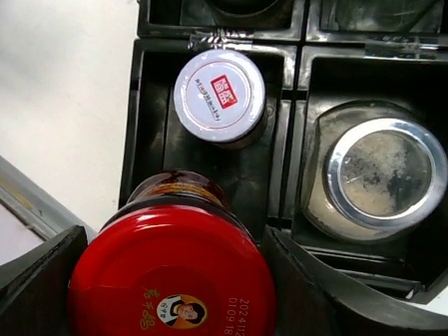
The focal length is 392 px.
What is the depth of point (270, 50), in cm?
26.8
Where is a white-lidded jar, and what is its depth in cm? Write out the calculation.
Pixel: (219, 96)
Opposite edges: (220, 50), (220, 144)
Span in pixels = 144 - 50 = 94 px
Actual span ≈ 6.3 cm
Distance from the camera = focal length · actual span / span in pixels = 392 · 6.3 / 94 = 26.3 cm
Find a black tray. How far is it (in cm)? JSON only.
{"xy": [292, 137], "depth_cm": 27.4}
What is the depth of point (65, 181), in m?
0.392
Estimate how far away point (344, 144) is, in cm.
23.7
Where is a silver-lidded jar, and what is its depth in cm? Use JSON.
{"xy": [386, 172], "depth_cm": 23.6}
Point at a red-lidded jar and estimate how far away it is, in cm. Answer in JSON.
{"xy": [173, 317], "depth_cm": 11.3}
